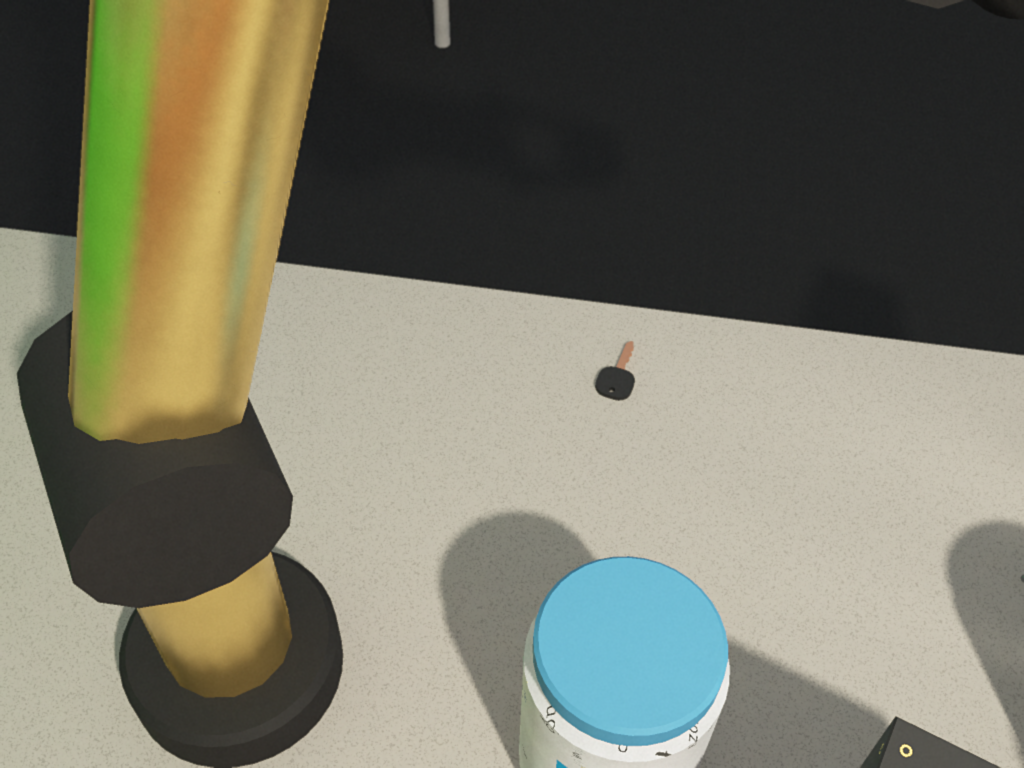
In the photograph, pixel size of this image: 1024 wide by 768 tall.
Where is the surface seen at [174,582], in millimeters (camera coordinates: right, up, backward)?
(-127, -75, -429)

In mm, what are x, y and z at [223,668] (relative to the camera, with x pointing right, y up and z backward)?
(-131, -129, -519)

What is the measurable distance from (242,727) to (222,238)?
0.286m

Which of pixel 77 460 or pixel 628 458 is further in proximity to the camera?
pixel 628 458

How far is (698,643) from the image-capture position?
1.507 ft

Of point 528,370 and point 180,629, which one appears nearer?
point 180,629

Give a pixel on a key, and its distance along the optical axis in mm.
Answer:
(617, 378), 709 mm

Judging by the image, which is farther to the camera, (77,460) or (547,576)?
(547,576)

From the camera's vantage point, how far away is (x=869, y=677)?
0.591m

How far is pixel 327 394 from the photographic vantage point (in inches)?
27.64

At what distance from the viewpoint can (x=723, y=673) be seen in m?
0.453

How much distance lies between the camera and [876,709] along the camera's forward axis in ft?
1.902

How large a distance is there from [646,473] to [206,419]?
0.334 metres

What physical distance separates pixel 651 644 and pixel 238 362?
200 millimetres

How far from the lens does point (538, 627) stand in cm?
46.3

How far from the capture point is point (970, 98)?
2063mm

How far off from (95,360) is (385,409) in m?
0.329

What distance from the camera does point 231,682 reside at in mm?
531
